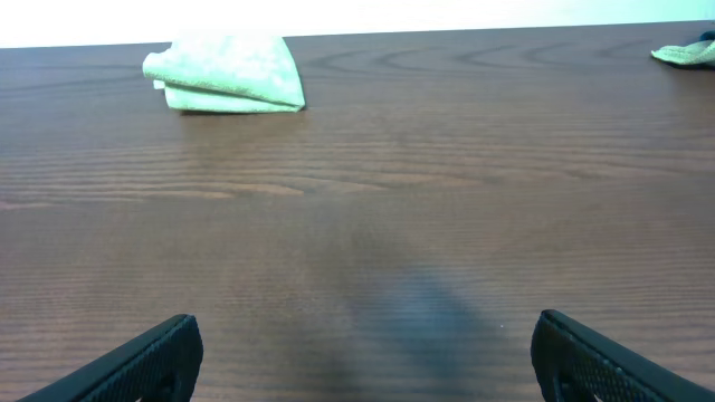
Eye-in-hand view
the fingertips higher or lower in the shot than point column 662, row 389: higher
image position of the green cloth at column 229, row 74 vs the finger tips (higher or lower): higher
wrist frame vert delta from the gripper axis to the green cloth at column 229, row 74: 1.0 in up
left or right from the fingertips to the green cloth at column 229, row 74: left
